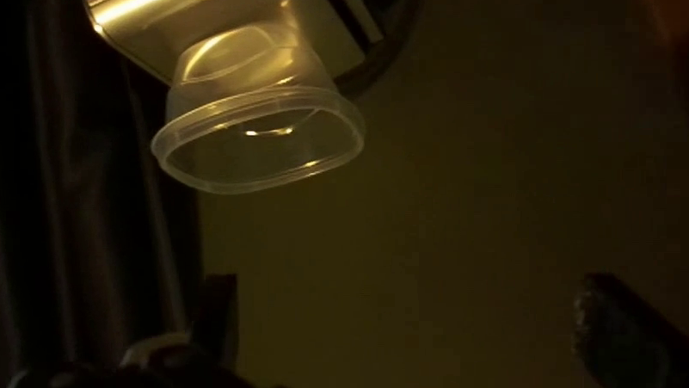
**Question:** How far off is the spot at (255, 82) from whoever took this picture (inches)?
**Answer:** Around 18.2 in.

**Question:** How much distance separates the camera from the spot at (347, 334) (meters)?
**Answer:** The spot at (347, 334) sits about 0.622 m away.

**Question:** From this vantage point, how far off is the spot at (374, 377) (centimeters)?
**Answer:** Roughly 60.8 cm from the viewpoint.

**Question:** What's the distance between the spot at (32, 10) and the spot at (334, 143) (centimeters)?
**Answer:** Somewhere around 31.9 cm.

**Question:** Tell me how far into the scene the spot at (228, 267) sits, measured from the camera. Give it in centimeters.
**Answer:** It's 66.5 cm away.

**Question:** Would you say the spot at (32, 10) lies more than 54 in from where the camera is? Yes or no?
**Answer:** no

